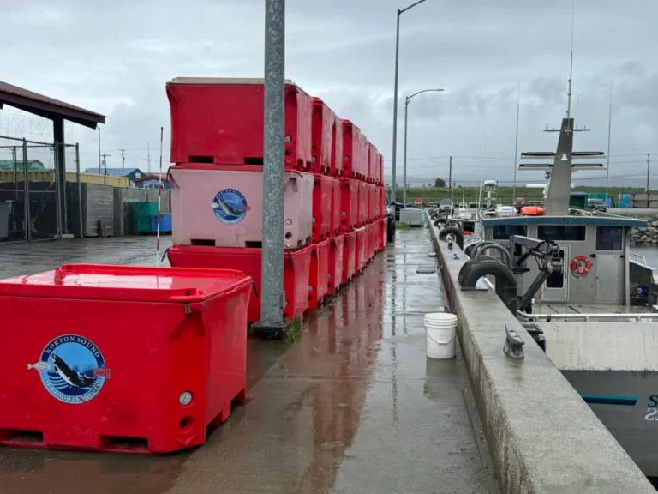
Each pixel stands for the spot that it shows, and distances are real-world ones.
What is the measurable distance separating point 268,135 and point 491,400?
162 inches

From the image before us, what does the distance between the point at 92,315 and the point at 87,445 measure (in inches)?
35.3

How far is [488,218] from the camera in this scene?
56.2ft

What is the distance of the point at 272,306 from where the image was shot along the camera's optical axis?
7784 millimetres

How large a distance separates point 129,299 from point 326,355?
332cm

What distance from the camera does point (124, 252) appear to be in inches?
765

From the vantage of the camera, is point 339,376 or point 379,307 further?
point 379,307

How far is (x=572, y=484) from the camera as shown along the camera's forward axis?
2.98 m

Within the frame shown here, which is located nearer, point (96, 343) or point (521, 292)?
point (96, 343)

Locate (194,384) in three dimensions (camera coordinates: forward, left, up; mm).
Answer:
(4537, 905, -929)

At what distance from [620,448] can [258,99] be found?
239 inches

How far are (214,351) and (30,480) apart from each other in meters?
1.37

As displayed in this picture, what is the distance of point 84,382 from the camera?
449 cm

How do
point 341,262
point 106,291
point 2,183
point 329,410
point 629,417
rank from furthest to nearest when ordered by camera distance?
point 2,183, point 341,262, point 629,417, point 329,410, point 106,291

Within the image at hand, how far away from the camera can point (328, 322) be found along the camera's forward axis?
9162 millimetres

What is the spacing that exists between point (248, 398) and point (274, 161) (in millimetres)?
2848

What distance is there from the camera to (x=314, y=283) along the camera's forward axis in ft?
32.5

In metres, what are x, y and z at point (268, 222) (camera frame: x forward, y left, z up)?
(7.56, 0.68, 0.28)

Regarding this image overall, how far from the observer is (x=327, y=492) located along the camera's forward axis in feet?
13.0

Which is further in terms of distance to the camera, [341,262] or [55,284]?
[341,262]

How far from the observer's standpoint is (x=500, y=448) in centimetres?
400

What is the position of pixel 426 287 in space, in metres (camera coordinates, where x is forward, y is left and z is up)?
(12.79, -1.88, -0.78)

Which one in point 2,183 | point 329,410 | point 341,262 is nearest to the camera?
point 329,410
